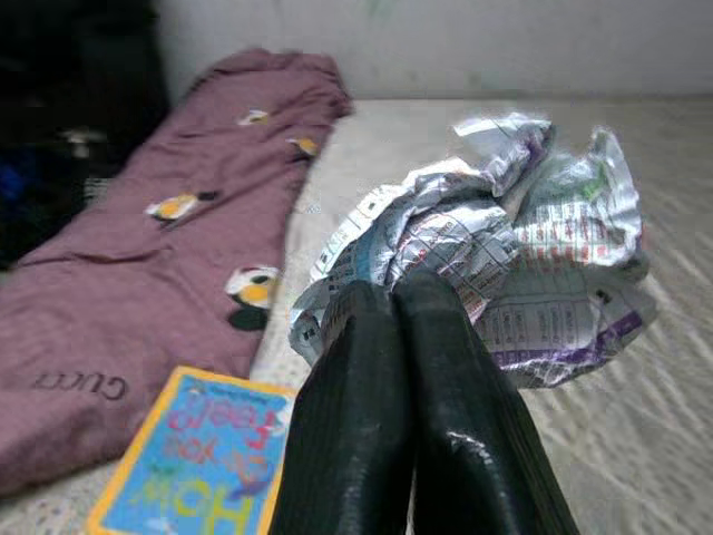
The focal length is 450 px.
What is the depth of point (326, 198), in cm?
89.4
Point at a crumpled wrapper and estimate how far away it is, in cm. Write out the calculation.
Position in the image: (506, 252)
Endpoints: (335, 231), (647, 264)
Apparent span = √((647 - 335)² + (264 - 231)²) = 314 px
True span ≈ 8.3 cm
Distance = focal length · true span / apparent span = 450 · 8.3 / 314 = 11.9 cm
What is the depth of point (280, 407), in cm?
48.9
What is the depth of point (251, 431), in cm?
46.7
